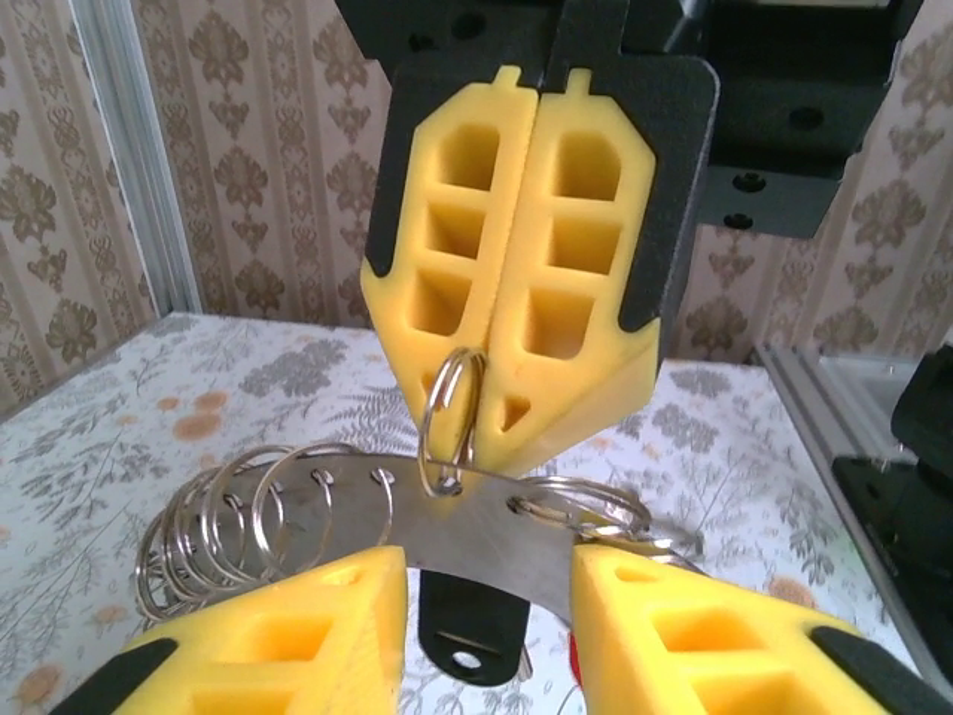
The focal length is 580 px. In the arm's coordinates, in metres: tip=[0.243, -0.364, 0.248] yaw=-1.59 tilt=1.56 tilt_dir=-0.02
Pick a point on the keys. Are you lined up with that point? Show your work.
Keys: at (469, 644)
Where the gripper would land if lowered straight down: (492, 570)
Gap right in the image ~ -0.004 m
Gap up in the image ~ 0.002 m
Image right, in the arm's axes = (cos(yaw), sin(yaw)) = (cos(-1.59), sin(-1.59)) = (-0.019, -1.000)
Image up, in the arm's axes = (-sin(yaw), cos(yaw)) = (1.000, -0.019)
Move = gap right * image right + gap up * image up = -0.004 * (-0.019, -1.000) + 0.002 * (1.000, -0.019) = (0.002, 0.004) m
New position = tip + move = (0.243, -0.364) + (0.002, 0.004) = (0.245, -0.360) m
Length of the move = sqrt(0.002**2 + 0.004**2) = 0.004 m
Lined up (within 0.02 m)? 0.004 < 0.02, so yes
